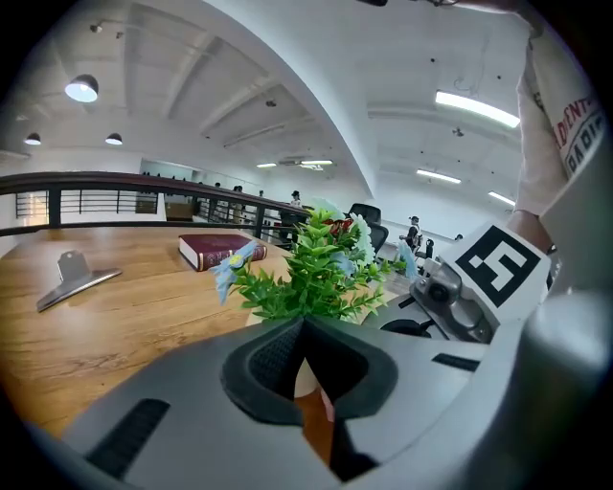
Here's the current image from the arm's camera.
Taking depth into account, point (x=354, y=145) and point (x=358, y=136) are 0.30 m apart.
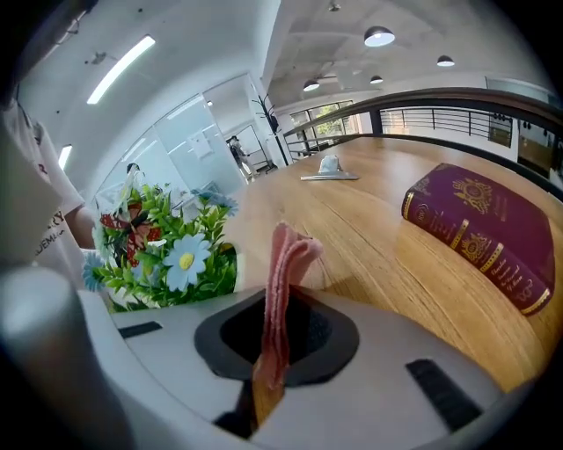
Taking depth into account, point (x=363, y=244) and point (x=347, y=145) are 0.66 m apart.
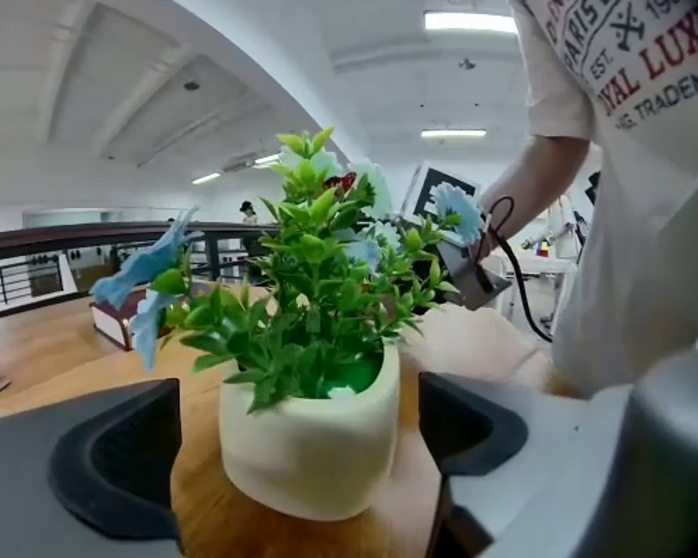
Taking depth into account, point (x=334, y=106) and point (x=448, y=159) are 3.10 m apart.
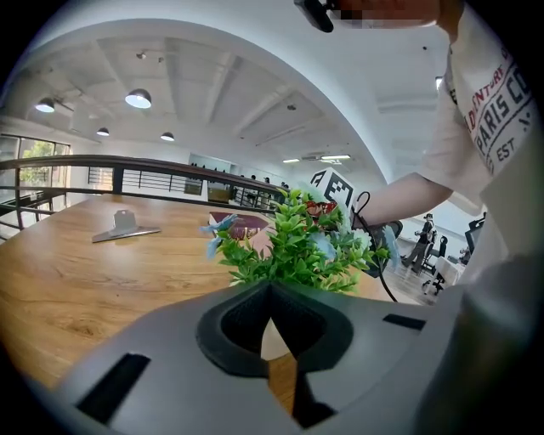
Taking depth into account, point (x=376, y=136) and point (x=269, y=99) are 2.69 m apart.
